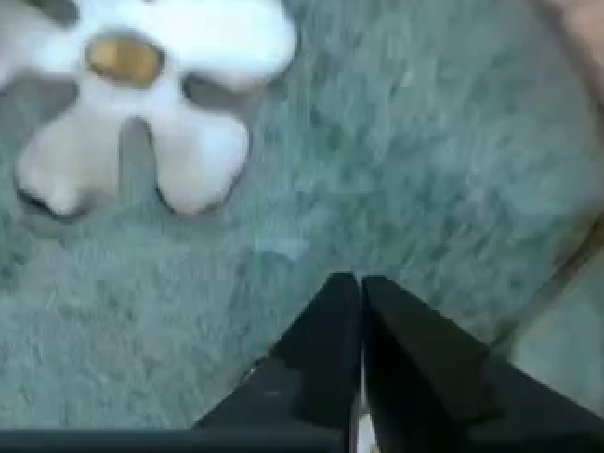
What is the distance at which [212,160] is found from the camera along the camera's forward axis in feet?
0.50

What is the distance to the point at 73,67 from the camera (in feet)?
0.52

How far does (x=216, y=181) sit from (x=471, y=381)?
98 mm

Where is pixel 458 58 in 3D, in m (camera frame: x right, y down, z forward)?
(0.036, -0.039, 0.138)

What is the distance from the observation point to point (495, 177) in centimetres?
13.6

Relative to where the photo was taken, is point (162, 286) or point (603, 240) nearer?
point (603, 240)

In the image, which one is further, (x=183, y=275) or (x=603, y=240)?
(x=183, y=275)

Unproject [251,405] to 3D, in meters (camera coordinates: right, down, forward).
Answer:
(-0.005, 0.018, 0.062)

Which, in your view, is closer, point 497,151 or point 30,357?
point 497,151

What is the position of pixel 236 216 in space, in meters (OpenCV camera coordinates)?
(-0.016, -0.003, 0.152)

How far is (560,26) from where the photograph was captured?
0.461 feet

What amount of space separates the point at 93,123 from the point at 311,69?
6.0 centimetres

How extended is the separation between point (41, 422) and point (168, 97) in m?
0.09

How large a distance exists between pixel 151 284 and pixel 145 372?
0.02m

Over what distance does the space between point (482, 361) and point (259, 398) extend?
2.7cm

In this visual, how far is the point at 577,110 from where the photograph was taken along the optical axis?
0.438 feet

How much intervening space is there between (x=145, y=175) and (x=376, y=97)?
6.2cm

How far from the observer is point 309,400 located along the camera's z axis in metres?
0.06

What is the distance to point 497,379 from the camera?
67mm

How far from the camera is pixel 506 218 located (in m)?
0.14

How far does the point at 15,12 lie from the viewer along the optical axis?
15.7cm
